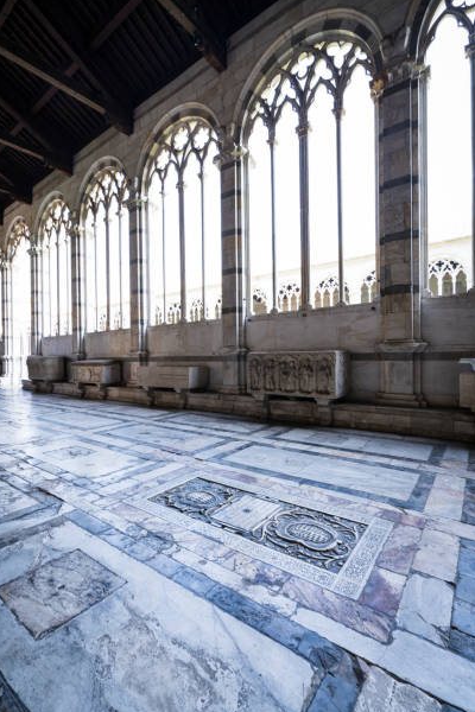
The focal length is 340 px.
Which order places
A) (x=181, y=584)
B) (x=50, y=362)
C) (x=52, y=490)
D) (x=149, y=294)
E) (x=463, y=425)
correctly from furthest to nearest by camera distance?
(x=50, y=362) → (x=149, y=294) → (x=463, y=425) → (x=52, y=490) → (x=181, y=584)

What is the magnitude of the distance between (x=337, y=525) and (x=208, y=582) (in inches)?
39.6

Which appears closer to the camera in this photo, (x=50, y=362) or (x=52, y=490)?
(x=52, y=490)

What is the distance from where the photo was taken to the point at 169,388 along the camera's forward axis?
25.2 ft

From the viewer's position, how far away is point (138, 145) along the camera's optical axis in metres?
8.78

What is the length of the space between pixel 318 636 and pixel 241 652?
33 centimetres

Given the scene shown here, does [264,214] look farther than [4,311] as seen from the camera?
No

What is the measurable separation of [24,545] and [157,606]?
1.06 m

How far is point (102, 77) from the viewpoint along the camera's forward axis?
8.35 meters

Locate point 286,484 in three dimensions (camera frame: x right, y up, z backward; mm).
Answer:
(433, -1135, -2992)

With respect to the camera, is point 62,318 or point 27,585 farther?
point 62,318

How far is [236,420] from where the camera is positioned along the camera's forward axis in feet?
19.4

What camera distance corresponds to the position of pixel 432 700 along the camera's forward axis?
3.69 ft

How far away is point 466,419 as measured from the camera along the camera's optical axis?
4224mm

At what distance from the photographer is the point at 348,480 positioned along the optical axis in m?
3.08

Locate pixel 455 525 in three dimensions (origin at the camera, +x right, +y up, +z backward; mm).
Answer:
(1465, -1138, -2285)

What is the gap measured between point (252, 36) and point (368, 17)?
2351mm

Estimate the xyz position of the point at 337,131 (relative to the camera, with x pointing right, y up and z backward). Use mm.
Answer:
(1665, 3733, -5667)

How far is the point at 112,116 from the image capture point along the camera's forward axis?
27.6ft

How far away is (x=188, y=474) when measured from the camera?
129 inches

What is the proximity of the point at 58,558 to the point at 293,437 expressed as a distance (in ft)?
10.8

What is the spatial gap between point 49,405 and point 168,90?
25.9 ft

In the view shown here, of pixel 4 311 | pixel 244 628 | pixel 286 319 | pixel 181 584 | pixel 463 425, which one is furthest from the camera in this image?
pixel 4 311
